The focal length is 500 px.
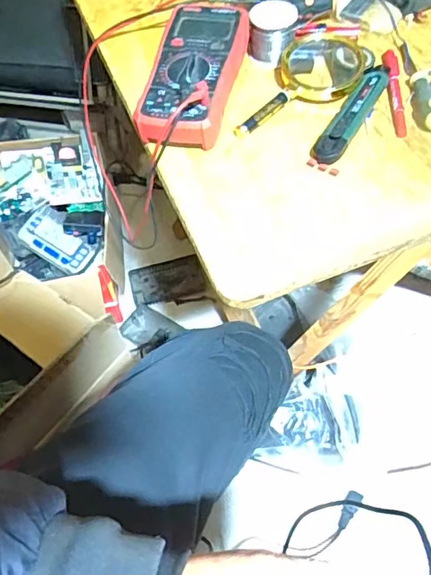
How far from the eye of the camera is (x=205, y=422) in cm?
49.6

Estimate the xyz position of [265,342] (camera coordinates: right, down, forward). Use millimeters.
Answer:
(56, 62, 560)

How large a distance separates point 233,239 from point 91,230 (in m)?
0.530

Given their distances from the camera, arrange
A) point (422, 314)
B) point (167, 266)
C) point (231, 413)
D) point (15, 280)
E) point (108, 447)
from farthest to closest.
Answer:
point (167, 266) → point (422, 314) → point (15, 280) → point (231, 413) → point (108, 447)

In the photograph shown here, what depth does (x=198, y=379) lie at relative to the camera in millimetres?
516

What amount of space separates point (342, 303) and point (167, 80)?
0.408 m

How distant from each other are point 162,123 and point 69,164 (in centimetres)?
56.1

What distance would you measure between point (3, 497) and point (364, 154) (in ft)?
1.436

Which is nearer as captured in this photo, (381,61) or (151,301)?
(381,61)

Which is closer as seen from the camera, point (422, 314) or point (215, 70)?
point (215, 70)

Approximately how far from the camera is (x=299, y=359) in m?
0.829

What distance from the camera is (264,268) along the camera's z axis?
17.73 inches

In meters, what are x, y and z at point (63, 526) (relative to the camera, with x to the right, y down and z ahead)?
(-0.092, 0.145, 0.298)

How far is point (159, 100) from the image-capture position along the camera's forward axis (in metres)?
0.527

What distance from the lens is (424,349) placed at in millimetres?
985

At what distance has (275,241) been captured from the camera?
1.530 feet

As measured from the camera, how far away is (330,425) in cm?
81.6

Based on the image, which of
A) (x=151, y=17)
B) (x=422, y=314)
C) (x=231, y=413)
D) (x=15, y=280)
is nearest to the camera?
(x=231, y=413)

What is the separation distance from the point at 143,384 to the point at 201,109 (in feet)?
0.947

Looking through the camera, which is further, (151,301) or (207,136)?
(151,301)

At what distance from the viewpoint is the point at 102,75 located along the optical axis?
3.415 feet

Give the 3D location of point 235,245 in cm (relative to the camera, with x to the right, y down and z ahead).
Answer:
(1.9, -3.9, 47.0)

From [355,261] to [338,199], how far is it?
0.073 m
